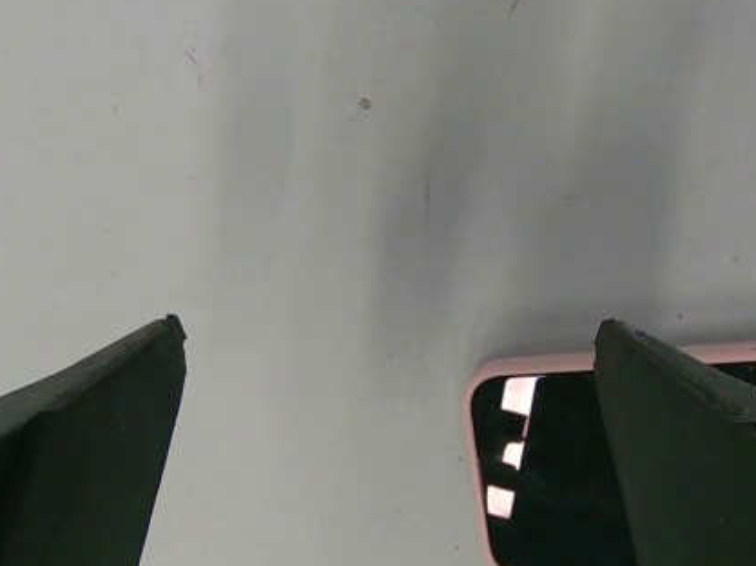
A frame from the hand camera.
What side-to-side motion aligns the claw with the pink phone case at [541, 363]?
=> 48 mm right.
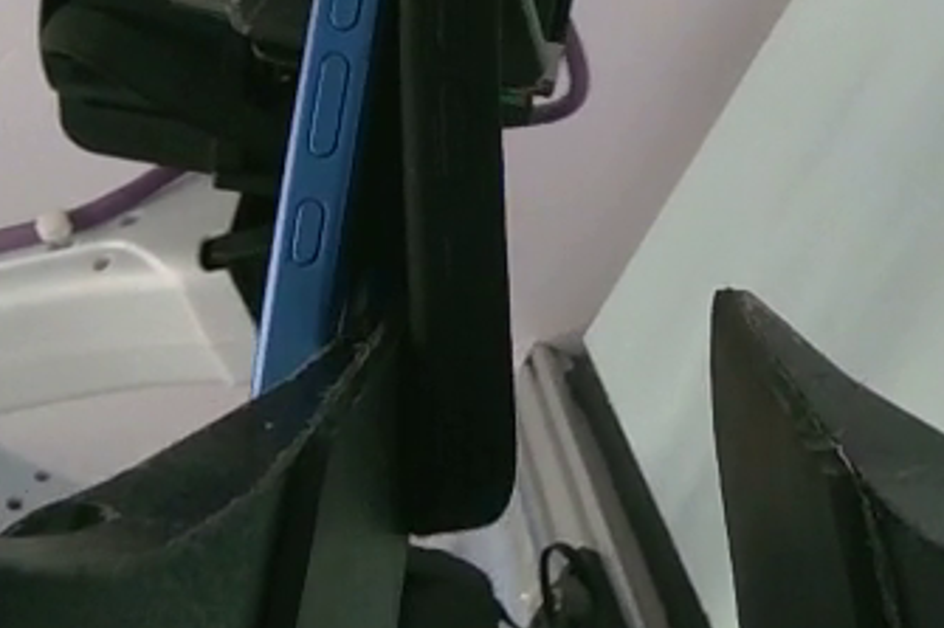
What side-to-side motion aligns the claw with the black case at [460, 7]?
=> 12 mm left.
